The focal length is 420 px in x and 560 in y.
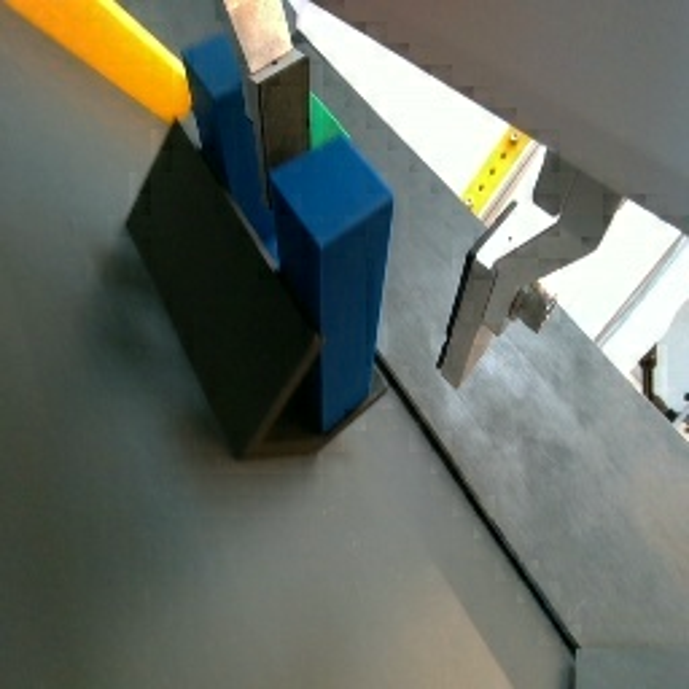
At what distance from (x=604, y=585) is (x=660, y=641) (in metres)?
0.042

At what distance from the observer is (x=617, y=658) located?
10.67 inches

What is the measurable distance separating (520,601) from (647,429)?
197 mm

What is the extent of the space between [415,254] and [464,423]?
15.4 centimetres

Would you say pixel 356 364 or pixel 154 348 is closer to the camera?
pixel 154 348

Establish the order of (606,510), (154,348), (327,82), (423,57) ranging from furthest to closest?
(327,82)
(606,510)
(154,348)
(423,57)

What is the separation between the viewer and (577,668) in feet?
0.843

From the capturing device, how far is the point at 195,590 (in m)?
0.114

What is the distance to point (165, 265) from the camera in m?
0.193

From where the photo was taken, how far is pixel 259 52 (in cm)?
13.4

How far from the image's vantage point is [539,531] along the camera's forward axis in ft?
1.079

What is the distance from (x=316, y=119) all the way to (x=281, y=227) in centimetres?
23.3

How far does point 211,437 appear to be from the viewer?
0.524 feet

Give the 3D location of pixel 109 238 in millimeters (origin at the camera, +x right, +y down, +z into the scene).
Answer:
(-106, -38, 194)

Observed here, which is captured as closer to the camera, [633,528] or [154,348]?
[154,348]

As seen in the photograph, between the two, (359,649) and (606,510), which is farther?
(606,510)

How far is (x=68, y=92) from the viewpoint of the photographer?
264mm

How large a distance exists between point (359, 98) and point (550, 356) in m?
0.357

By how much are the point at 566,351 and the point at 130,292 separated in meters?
0.391

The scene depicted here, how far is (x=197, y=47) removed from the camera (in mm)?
170

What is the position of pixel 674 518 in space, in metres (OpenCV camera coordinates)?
(0.277, 0.105, 0.343)

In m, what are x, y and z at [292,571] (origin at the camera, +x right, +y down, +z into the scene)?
(-0.015, 0.059, 0.146)

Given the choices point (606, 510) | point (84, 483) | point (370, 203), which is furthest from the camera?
point (606, 510)
